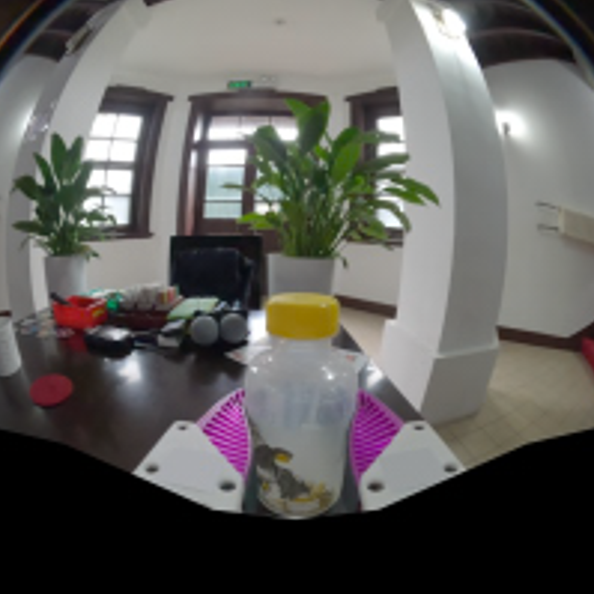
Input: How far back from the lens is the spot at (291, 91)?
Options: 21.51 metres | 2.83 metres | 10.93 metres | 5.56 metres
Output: 2.83 metres
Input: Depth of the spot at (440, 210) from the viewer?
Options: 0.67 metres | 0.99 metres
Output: 0.99 metres
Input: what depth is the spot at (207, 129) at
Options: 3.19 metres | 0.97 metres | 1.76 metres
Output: 3.19 metres
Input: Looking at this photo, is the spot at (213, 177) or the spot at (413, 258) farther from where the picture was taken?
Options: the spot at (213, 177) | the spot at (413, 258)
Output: the spot at (213, 177)
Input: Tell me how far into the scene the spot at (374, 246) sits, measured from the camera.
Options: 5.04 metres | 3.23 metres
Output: 3.23 metres
